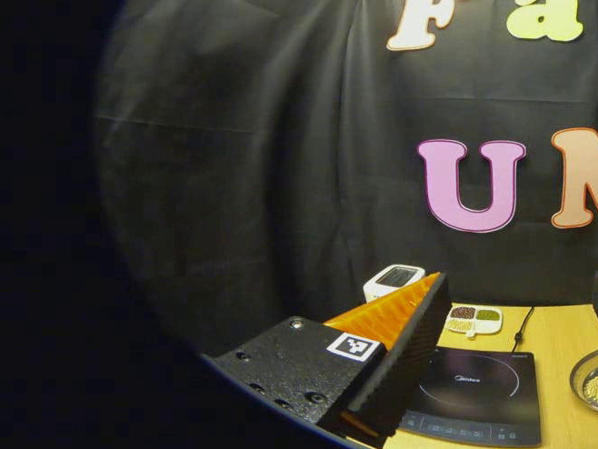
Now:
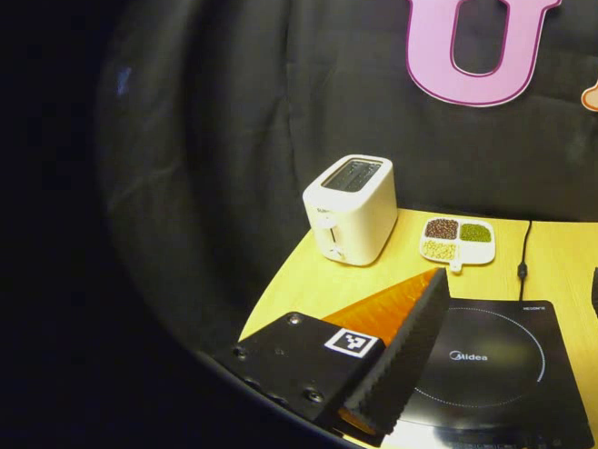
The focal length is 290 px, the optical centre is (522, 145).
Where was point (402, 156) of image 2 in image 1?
[431, 265]
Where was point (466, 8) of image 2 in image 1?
[462, 164]
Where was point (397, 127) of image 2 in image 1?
[426, 245]
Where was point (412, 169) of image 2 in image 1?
[440, 274]
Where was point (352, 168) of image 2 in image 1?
[396, 273]
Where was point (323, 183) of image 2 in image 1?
[376, 282]
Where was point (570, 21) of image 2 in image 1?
[534, 165]
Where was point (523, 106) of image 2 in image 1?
[513, 229]
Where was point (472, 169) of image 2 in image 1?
[483, 273]
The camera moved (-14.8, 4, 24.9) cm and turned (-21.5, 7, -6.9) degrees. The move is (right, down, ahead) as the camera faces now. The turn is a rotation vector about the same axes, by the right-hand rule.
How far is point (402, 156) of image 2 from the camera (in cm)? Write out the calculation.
In image 1: (431, 265)
Lens distortion: too large to triangulate
Depth ≈ 63.1 cm
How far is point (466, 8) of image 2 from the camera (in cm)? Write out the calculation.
In image 1: (462, 164)
Lens distortion: too large to triangulate
Depth ≈ 50.8 cm
